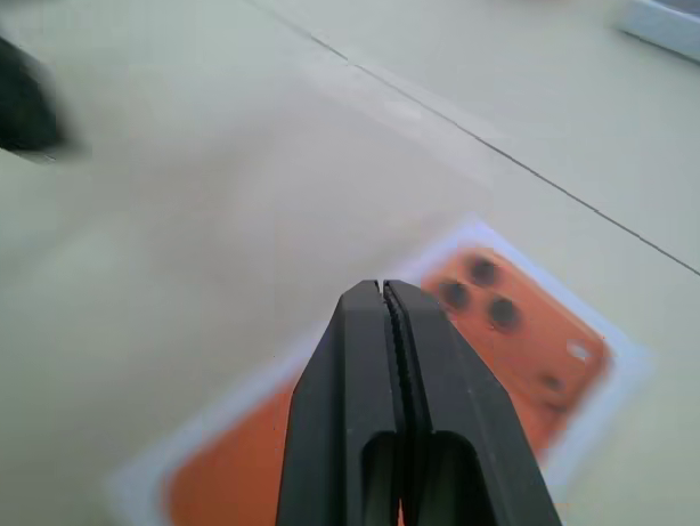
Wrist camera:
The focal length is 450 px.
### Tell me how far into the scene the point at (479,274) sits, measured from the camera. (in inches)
~8.1 in

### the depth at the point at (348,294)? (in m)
~0.084 m

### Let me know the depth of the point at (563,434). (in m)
~0.167 m

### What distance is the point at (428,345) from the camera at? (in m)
~0.070 m

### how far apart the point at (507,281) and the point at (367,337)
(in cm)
~15.1 cm

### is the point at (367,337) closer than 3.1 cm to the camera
no

